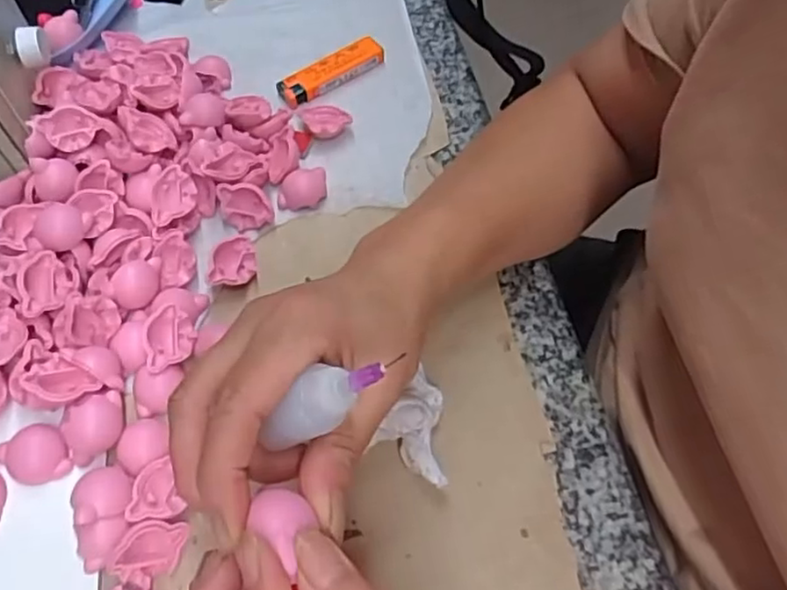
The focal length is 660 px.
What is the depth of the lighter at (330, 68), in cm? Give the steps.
Edge pixels: (280, 98), (381, 45)
True size ≈ 8.3 cm
Size in pixels = √((381 − 280)² + (98 − 45)²) = 114 px
Distance from the camera = focal length × true size ÷ size in pixels = 660 × 8.3 ÷ 114 = 48.1 cm
